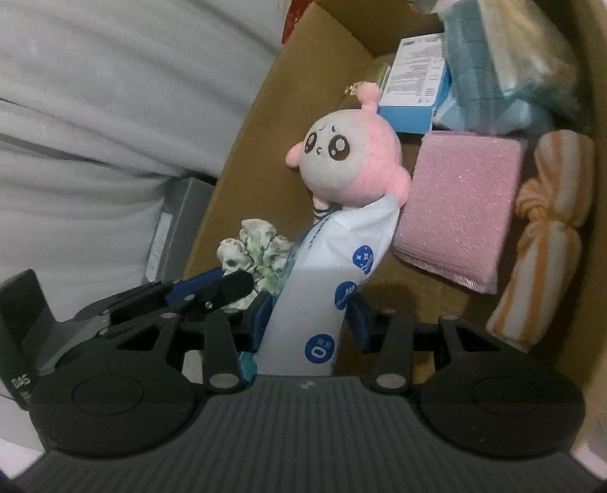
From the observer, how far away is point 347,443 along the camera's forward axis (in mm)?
39

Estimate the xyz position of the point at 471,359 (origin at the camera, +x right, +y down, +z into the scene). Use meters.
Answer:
(0.042, 0.032, 0.059)

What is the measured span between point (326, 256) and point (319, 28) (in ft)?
0.924

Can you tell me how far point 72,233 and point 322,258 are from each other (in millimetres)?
1209

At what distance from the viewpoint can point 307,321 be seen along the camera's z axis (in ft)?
0.385

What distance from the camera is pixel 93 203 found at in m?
0.917

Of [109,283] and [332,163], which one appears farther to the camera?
[109,283]

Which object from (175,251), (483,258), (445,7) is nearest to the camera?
(483,258)

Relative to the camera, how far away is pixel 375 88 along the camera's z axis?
0.792 feet

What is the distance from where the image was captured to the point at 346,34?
286 millimetres

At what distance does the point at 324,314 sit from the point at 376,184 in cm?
12.8

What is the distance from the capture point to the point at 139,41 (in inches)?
33.60

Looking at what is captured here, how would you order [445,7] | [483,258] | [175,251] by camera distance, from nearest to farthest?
1. [483,258]
2. [445,7]
3. [175,251]

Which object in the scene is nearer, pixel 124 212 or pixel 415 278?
pixel 415 278

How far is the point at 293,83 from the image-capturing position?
0.871 ft

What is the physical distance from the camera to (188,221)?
96.8 cm

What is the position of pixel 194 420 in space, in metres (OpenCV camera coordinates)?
(-0.022, 0.036, 0.043)

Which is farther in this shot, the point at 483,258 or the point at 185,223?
the point at 185,223

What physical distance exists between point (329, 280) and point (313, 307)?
0.045ft

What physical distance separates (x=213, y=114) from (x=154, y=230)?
0.567 meters

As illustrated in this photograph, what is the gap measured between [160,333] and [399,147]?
0.675 feet

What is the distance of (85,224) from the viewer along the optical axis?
89.9 cm

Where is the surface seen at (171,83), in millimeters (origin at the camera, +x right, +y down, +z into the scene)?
(-579, -632, 990)
